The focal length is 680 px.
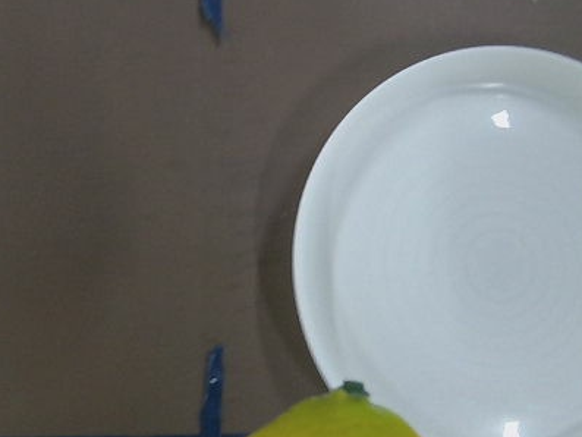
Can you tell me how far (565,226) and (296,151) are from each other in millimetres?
122

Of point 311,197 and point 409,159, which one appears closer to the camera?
point 311,197

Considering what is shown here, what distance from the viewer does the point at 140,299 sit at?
0.276 meters

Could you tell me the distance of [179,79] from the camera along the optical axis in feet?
0.930

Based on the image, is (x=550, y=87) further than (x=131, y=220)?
Yes

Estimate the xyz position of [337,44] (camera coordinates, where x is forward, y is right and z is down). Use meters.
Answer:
(0.296, 0.020, -0.076)

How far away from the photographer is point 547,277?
0.298 meters

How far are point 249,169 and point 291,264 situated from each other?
0.143ft

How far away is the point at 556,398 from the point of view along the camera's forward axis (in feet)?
0.966

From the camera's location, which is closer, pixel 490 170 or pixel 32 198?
pixel 32 198

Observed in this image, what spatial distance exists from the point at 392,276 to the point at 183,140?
0.341ft

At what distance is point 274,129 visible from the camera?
0.948 feet

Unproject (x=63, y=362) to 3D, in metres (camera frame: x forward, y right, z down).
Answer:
(0.270, -0.090, 0.057)

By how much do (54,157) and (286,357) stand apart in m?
0.125

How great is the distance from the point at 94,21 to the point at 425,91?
0.465 ft

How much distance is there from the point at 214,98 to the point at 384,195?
3.25 inches

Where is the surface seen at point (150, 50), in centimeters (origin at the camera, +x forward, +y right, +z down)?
(28.2, -5.9, -7.0)

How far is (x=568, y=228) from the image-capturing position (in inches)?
11.87

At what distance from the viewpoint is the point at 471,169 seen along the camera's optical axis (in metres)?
0.296

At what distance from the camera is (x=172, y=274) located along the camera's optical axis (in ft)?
0.914

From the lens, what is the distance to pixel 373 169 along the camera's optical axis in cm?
28.8
